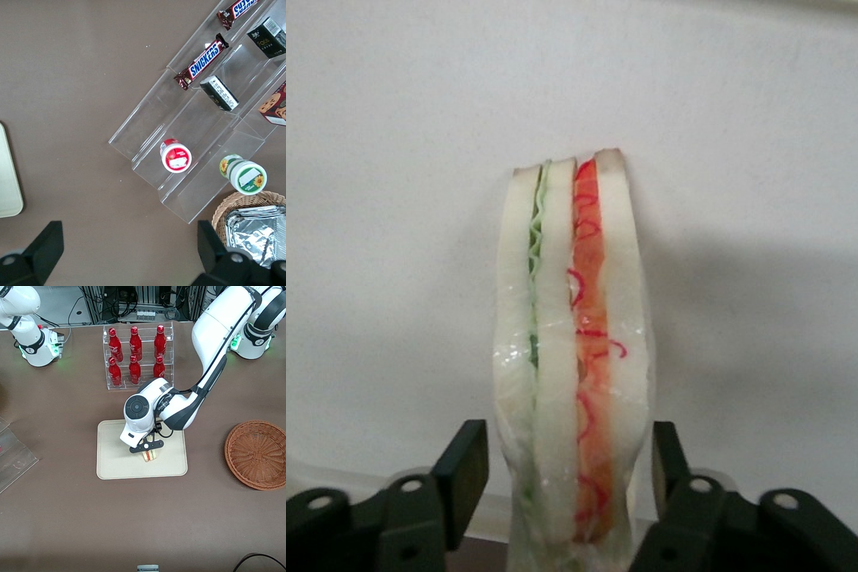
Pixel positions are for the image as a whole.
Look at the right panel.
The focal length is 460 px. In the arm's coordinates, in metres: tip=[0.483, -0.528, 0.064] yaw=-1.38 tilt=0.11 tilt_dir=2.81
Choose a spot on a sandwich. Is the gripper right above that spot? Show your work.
Sandwich: pixel (572, 357)
Going straight down, the gripper lands at: (571, 440)
Error right in the image ~ 0.004 m
Error up in the image ~ 0.040 m
Image right, in the arm's axes = (cos(yaw), sin(yaw)) = (cos(-1.38), sin(-1.38)) = (0.190, -0.982)
Image up, in the arm's axes = (-sin(yaw), cos(yaw)) = (0.982, 0.190)
Move = error right * image right + error up * image up = 0.004 * (0.190, -0.982) + 0.040 * (0.982, 0.190) = (0.040, 0.004) m
Goal = tip + move = (0.483, -0.528) + (0.040, 0.004) = (0.523, -0.524) m
Length of the move = sqrt(0.040**2 + 0.004**2) = 0.040 m
Lined up (within 0.02 m)? 0.040 >= 0.02, so no
